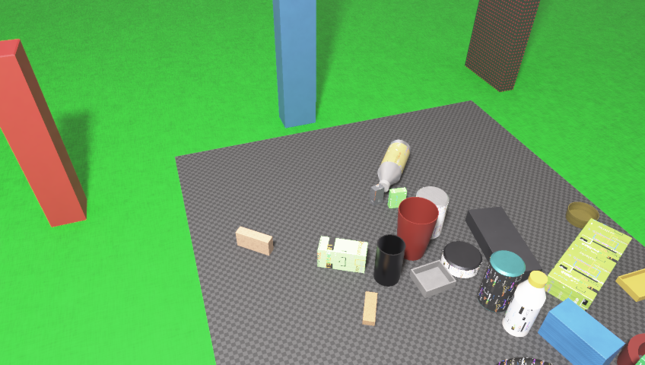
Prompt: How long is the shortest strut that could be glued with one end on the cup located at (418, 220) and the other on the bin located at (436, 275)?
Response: About 0.030 m

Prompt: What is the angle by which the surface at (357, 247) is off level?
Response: About 0 deg

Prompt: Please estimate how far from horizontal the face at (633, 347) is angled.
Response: About 0 deg

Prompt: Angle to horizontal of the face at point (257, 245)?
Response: About 90 deg

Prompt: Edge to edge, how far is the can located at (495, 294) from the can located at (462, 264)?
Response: About 0.032 m

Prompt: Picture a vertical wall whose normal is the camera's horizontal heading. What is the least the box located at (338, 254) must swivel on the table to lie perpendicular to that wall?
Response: About 81 deg

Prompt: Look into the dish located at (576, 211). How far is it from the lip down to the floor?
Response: About 0.024 m

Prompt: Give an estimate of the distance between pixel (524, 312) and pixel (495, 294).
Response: About 0.067 m

